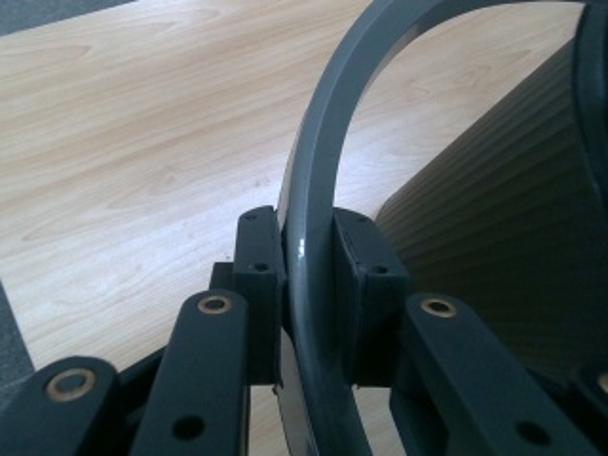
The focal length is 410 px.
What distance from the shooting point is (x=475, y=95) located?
506 millimetres

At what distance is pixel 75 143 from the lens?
1.204ft

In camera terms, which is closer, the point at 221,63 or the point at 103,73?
the point at 103,73

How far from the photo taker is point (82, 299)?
33.6 centimetres

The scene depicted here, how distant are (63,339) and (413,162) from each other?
381mm

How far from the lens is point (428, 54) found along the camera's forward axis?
505 mm

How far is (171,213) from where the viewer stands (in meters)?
0.375

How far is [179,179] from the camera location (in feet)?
1.264

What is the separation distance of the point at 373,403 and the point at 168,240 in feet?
0.776

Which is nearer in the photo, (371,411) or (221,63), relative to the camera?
(371,411)

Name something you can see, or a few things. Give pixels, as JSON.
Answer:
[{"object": "ring", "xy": [310, 171]}]

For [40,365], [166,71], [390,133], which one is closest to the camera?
[40,365]

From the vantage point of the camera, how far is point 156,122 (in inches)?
15.50

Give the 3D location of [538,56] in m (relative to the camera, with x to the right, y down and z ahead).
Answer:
(0.296, -0.219, 0.550)

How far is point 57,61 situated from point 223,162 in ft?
0.626

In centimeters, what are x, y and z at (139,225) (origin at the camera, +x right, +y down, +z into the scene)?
(-15.1, -0.3, 36.4)

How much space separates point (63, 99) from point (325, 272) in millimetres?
392

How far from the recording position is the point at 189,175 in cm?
38.9
